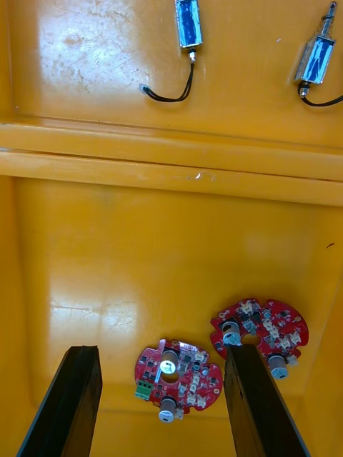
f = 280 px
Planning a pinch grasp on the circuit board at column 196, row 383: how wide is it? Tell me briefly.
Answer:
It measures about 94 mm.
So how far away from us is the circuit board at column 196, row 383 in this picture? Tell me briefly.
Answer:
It's roughly 279 mm from the lens.
